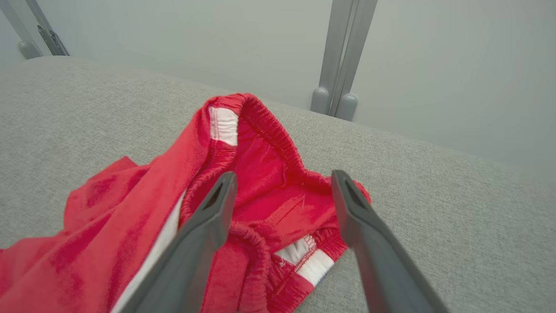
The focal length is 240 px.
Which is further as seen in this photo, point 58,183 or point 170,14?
point 170,14

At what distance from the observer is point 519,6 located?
34.3cm

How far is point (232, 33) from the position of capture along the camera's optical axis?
1.764ft

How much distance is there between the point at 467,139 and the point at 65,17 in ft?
3.73

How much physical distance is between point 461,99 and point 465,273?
411 mm

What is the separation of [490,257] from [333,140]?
0.569ft

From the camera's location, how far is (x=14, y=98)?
0.31 metres

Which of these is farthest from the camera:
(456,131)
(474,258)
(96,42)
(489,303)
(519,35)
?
(96,42)

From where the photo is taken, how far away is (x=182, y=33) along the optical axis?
1.904ft

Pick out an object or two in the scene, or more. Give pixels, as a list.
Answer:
- waistband (265, 122)

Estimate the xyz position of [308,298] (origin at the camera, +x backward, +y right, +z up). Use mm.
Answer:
(-157, 20, -95)

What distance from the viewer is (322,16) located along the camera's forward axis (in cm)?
45.3

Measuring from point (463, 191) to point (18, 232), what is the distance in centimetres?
40.1

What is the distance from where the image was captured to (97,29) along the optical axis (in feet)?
2.20

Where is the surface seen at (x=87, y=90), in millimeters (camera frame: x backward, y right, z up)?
(-325, -272, 94)

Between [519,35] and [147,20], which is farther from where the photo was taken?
[147,20]

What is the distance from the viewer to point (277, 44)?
520 mm

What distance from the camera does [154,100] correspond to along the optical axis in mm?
314
